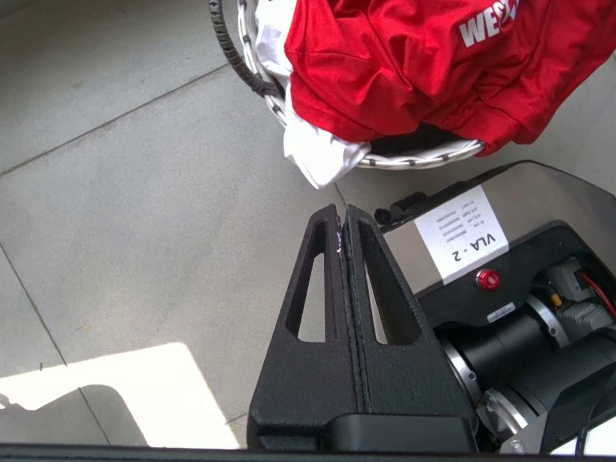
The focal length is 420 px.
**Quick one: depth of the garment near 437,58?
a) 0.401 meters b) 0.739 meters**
a)

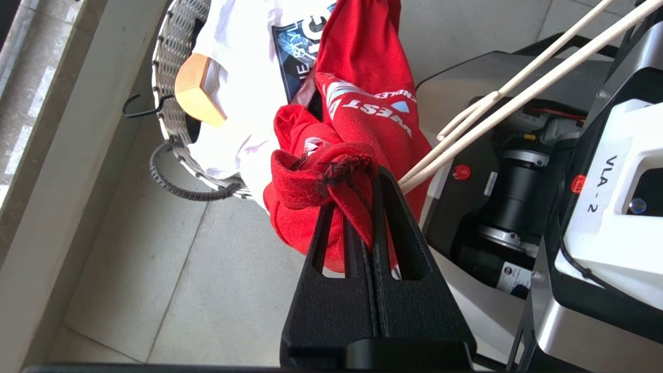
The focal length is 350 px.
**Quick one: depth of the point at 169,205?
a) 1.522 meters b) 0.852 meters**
b)

